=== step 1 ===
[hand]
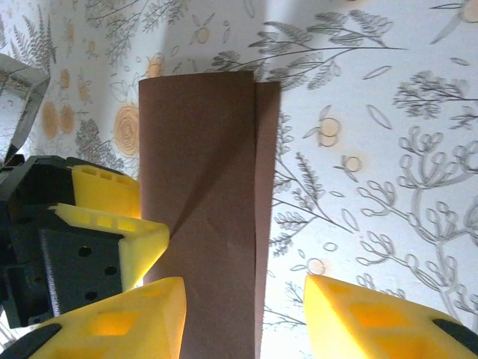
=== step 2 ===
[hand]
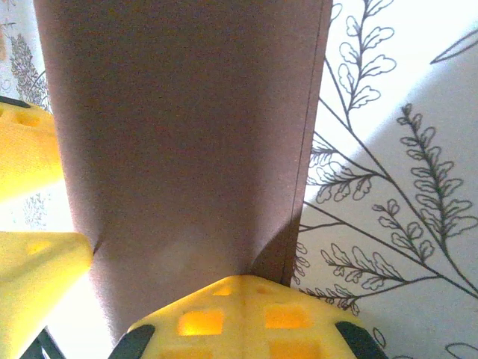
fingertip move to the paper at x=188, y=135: left: 1.6 centimetres, up: 4.8 centimetres, forward: 1.1 centimetres
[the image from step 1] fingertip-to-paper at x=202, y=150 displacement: left: 2.3 centimetres, up: 1.4 centimetres, forward: 9.6 centimetres
